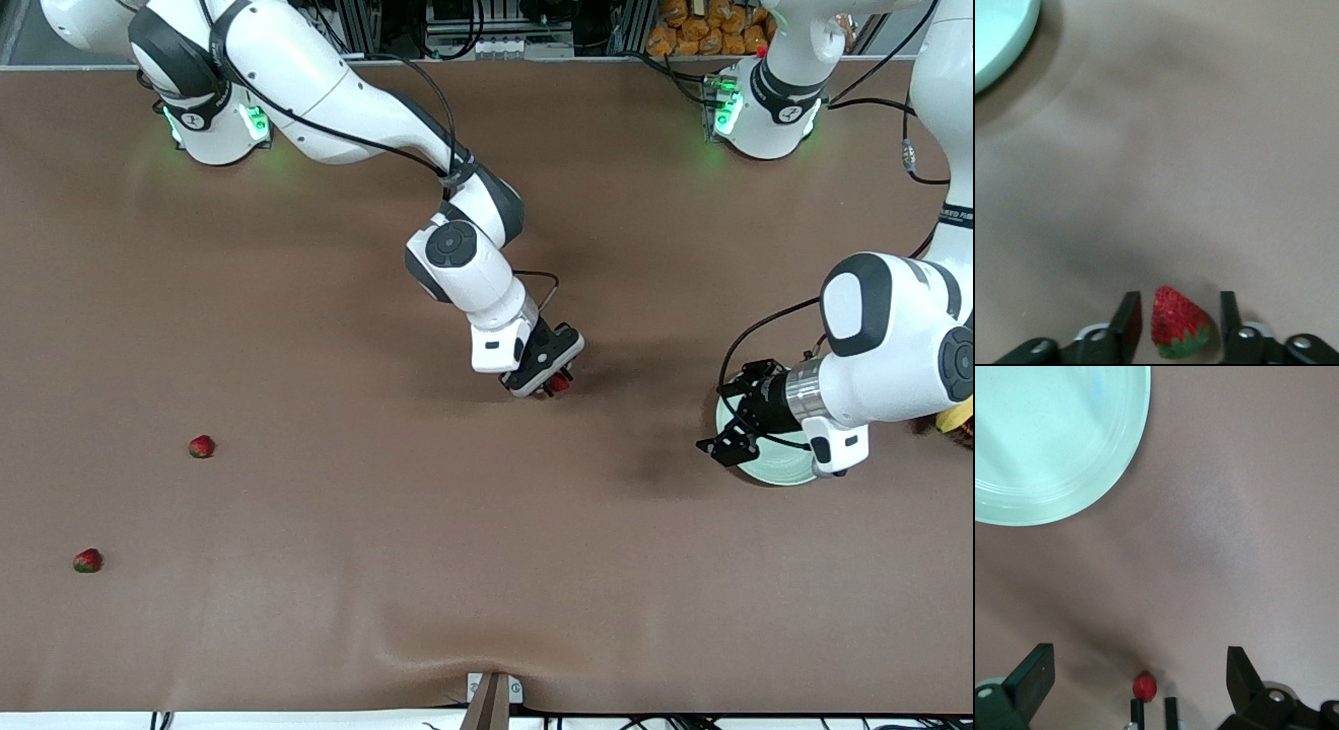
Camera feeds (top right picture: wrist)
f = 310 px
will need to grip the speckled skin seen at (1177, 322), how wide is it
A. 4.9 centimeters B. 3.2 centimeters
B
Find the depth of the speckled skin seen at (1177, 322).
A. 7.6 centimeters B. 15.4 centimeters C. 10.8 centimeters D. 5.3 centimeters
B
